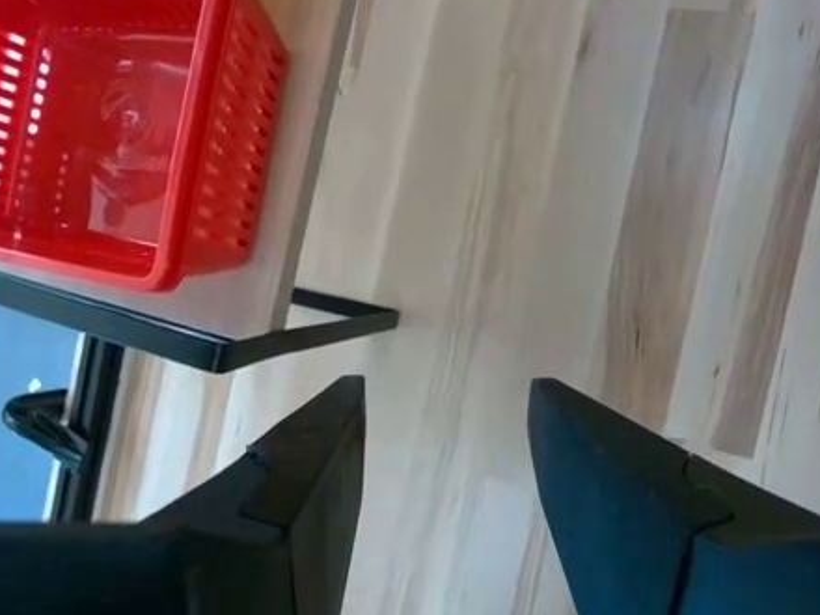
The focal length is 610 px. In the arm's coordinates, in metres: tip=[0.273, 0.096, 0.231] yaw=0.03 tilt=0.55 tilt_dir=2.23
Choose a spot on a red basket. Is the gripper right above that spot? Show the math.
Red basket: pixel (73, 79)
Spot straight below the gripper: (571, 370)
Gap right in the picture ≈ -0.198 m
Gap up in the picture ≈ 0.133 m
Picture right, in the arm's axes = (cos(yaw), sin(yaw)) = (cos(0.03), sin(0.03)) = (1.000, 0.030)
Picture up, in the arm's axes = (-sin(yaw), cos(yaw)) = (-0.030, 1.000)
Move = gap right · picture right + gap up · picture up = -0.198 · (1.000, 0.030) + 0.133 · (-0.030, 1.000) = (-0.202, 0.127) m
Goal = tip + move = (0.273, 0.096) + (-0.202, 0.127) = (0.071, 0.223) m
Length of the move = √((-0.202)² + 0.127²) = 0.239 m
Lined up (within 0.02 m)? 0.239 ≥ 0.02, so no
